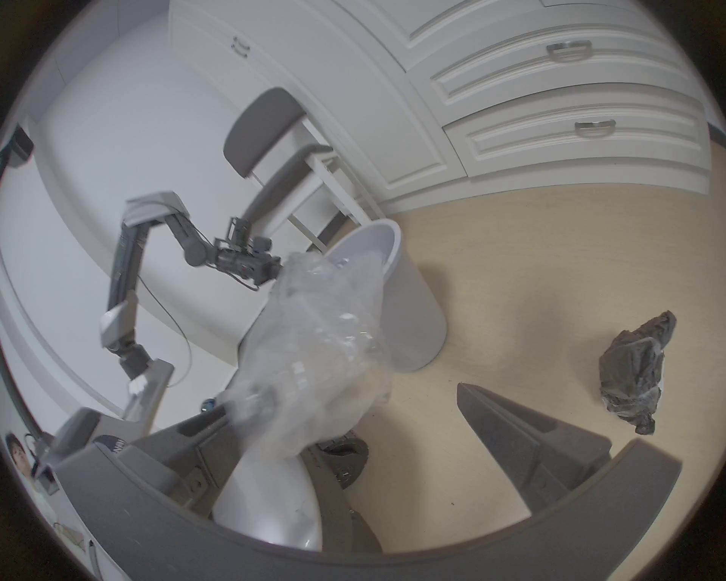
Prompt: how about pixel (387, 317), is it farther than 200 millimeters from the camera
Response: Yes

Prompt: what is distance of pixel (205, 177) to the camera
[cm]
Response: 83.7 centimeters

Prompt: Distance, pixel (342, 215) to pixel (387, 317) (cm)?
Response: 127.8 centimeters

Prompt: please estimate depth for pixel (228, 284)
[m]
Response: 1.028 meters

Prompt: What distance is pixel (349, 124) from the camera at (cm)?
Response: 58.6 centimeters

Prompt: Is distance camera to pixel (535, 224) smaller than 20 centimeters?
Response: No

